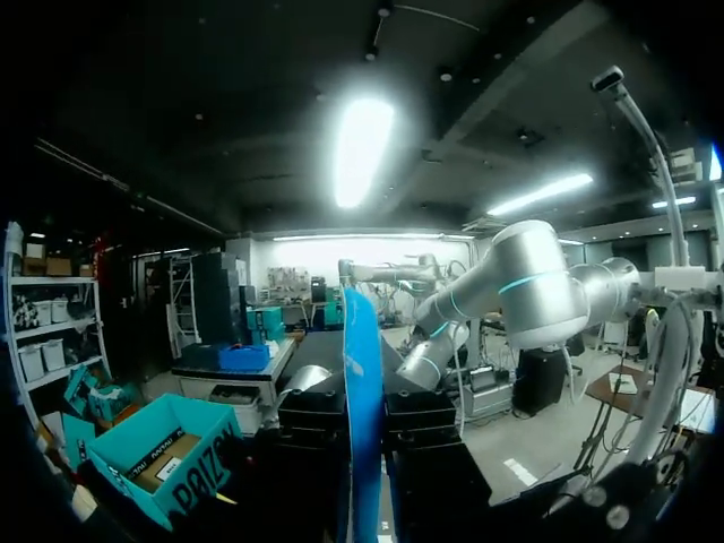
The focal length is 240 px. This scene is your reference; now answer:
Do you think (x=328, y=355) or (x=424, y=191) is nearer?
(x=328, y=355)

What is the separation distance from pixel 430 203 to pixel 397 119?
2368 mm

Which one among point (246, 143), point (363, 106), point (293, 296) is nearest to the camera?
point (363, 106)

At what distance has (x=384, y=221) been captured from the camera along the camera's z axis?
170.71 inches

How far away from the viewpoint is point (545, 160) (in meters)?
2.238

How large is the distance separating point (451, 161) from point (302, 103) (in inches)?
77.06

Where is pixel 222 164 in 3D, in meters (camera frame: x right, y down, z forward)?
(-1.759, -1.352, 2.263)

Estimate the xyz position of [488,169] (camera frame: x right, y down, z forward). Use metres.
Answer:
(1.657, -1.489, 2.777)

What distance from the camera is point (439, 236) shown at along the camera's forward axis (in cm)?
470.5

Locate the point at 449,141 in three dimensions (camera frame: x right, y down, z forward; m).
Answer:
(0.797, -1.320, 1.984)

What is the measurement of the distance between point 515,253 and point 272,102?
215.7 cm

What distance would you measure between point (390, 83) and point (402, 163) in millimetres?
1249

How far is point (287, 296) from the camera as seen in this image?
13.852 ft

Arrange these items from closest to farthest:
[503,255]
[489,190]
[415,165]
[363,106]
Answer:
[503,255], [363,106], [415,165], [489,190]

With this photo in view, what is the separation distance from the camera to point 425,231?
4482mm

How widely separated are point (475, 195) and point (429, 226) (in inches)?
43.83

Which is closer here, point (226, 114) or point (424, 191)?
point (226, 114)

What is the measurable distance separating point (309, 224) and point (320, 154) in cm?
190.5

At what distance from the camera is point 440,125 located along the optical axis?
6.283 feet

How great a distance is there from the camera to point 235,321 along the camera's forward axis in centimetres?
151.2

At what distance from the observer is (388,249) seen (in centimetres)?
457.7

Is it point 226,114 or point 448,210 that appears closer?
point 226,114

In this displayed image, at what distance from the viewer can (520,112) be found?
157.1 centimetres
